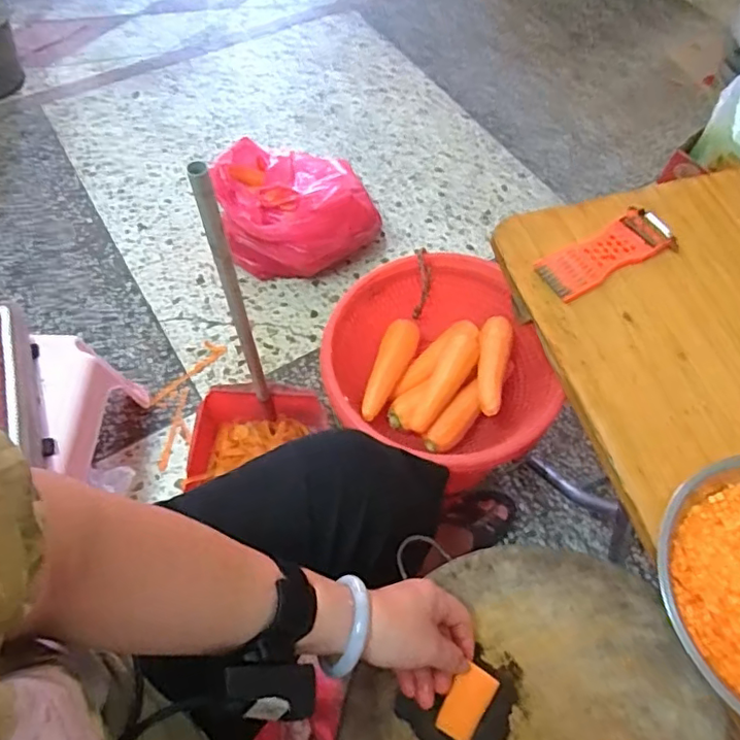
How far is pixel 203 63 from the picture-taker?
5.925ft

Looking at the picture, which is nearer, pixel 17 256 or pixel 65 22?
pixel 17 256

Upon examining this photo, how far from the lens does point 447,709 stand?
1.620 feet

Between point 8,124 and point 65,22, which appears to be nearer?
point 8,124

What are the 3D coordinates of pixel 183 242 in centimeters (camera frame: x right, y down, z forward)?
(-45.4, -31.1, 143.2)

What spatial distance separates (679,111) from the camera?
5.473ft

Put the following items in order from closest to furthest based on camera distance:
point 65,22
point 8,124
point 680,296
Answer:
point 680,296 → point 8,124 → point 65,22

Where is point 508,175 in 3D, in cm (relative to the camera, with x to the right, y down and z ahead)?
(38.0, -53.2, 160.9)

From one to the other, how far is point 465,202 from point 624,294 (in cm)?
95.2

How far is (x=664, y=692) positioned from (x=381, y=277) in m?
0.64

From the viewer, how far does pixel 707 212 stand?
710 mm

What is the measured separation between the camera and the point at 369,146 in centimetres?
165.0

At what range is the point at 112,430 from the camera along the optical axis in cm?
118.4

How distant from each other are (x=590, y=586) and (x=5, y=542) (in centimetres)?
49.4

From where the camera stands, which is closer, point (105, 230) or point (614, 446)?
point (614, 446)

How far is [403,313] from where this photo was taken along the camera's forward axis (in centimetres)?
97.7

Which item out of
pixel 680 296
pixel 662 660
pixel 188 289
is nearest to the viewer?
pixel 662 660

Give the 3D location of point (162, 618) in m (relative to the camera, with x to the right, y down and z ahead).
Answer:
(-0.126, 0.151, 0.355)

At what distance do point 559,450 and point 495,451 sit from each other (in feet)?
1.58

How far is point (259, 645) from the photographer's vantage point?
0.40 m

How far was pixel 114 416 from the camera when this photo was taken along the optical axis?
118.8 centimetres

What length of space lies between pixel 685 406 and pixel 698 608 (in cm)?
22.6

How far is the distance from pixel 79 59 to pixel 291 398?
1396 millimetres
